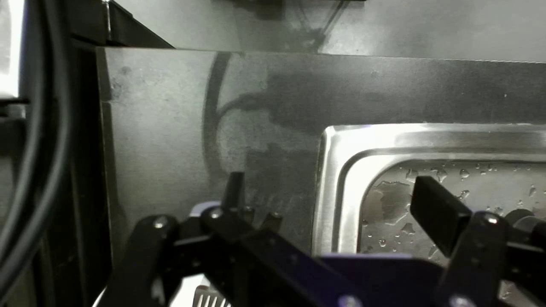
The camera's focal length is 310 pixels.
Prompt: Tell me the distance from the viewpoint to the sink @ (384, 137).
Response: 27.3 centimeters, roughly.

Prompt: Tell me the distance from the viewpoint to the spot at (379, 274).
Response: 8.8 centimeters, roughly.

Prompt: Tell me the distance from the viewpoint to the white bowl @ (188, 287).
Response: 25.9 centimeters, roughly.

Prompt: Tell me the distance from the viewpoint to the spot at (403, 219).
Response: 43.0 centimeters, roughly.

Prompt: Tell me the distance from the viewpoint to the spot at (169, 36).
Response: 109.9 centimeters, roughly.

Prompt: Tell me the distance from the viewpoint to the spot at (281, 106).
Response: 26.5 centimeters, roughly.

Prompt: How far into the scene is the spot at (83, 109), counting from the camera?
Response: 23.4 centimeters, roughly.

